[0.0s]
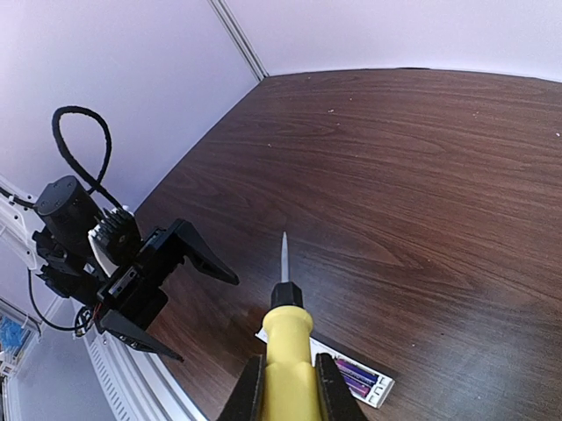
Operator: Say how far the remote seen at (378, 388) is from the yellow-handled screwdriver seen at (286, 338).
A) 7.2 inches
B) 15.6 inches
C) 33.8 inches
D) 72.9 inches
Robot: A)
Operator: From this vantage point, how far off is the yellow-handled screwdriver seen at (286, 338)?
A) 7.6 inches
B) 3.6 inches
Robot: B)
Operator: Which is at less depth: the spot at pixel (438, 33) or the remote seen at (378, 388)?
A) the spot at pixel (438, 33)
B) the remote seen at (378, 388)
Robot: B)
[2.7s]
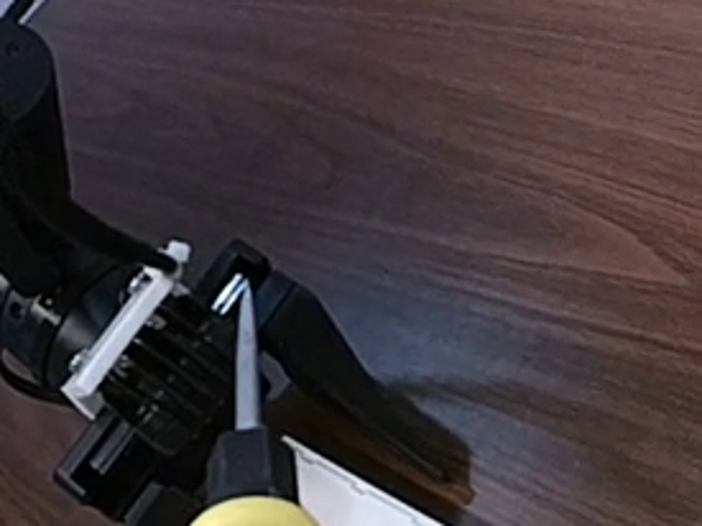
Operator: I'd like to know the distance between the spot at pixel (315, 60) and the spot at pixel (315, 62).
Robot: 0.1 inches
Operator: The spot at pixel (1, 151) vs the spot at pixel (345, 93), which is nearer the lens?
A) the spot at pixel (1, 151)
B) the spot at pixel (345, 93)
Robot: A)
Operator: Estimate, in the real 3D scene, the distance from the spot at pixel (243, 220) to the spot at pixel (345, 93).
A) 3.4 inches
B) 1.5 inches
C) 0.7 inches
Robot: A)
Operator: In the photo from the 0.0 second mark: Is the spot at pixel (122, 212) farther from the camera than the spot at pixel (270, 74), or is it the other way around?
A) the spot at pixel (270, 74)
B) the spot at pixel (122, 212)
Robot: A)
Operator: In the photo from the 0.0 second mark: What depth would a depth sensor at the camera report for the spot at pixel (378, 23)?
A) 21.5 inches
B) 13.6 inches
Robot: A)
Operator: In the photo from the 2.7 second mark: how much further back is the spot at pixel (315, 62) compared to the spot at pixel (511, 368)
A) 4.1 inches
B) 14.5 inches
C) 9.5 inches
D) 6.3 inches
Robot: D)
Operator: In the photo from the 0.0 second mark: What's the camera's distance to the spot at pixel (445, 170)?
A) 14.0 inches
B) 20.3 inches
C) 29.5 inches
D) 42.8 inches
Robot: A)
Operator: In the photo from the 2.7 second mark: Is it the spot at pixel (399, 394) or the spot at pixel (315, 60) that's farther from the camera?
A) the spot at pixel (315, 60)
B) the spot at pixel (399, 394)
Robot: A)
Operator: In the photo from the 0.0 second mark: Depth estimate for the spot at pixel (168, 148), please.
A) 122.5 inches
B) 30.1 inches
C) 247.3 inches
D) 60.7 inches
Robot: B)
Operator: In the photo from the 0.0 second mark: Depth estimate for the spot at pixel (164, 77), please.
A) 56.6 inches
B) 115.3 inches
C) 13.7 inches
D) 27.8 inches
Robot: D)
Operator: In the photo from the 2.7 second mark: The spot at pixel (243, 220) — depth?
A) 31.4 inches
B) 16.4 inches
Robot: B)
